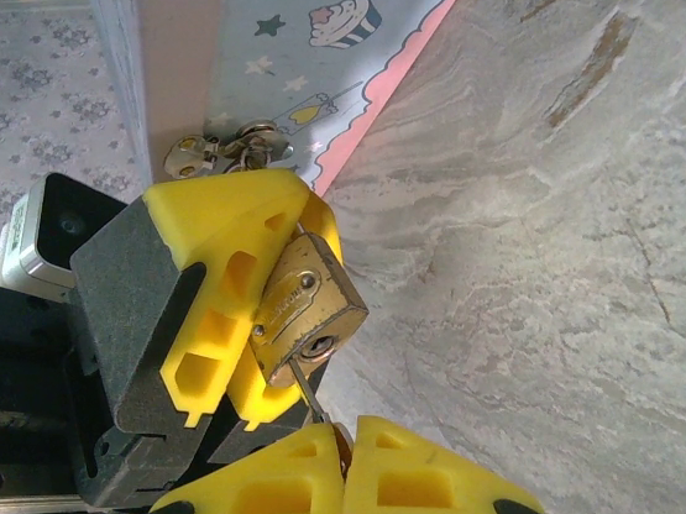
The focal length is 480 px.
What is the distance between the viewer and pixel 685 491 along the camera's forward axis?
9.4cm

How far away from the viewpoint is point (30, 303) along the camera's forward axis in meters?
0.138

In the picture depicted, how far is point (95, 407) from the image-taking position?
0.117 metres

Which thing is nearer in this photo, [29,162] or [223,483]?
[223,483]

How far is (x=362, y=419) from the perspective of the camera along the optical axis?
0.090m

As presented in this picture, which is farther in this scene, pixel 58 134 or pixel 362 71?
pixel 58 134

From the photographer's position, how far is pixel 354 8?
10.5cm

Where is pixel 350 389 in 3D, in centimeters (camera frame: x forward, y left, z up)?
(25.8, -0.4, -7.2)

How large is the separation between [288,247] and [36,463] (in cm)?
7.7

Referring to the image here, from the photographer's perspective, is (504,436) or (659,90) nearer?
(659,90)

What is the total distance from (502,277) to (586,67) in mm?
54

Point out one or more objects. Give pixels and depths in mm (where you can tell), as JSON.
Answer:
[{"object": "brass padlock", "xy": [305, 309], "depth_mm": 111}, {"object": "key", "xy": [308, 396]}]

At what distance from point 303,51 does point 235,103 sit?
2.3cm

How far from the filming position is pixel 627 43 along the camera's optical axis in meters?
0.083

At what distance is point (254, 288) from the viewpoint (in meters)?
0.117

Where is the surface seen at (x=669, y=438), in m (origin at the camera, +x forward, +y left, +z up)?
(0.094, -0.064, -0.036)

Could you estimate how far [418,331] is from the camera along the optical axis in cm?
17.5

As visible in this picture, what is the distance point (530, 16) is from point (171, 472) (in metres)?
0.130
